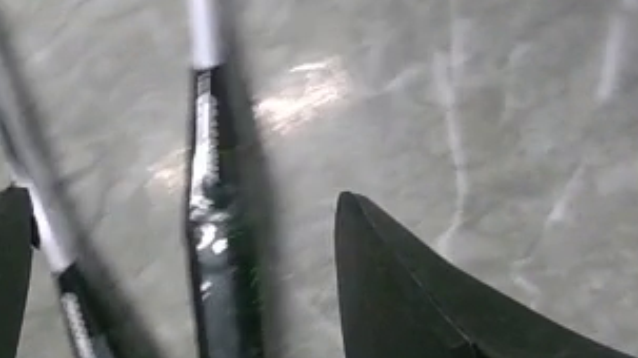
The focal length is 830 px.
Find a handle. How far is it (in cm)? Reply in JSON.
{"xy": [220, 236], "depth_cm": 27.0}
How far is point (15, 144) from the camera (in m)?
0.298
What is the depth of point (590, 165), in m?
0.254
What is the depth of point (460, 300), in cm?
9.3
